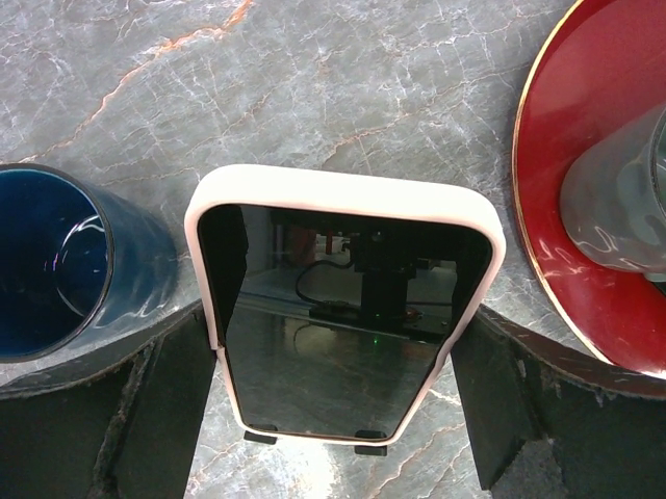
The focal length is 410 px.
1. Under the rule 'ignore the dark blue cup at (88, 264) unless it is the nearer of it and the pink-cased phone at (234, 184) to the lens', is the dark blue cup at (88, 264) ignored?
yes
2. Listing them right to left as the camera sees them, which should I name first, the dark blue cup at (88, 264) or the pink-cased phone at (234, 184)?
the pink-cased phone
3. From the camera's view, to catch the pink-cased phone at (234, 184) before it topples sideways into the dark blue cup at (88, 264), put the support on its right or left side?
left
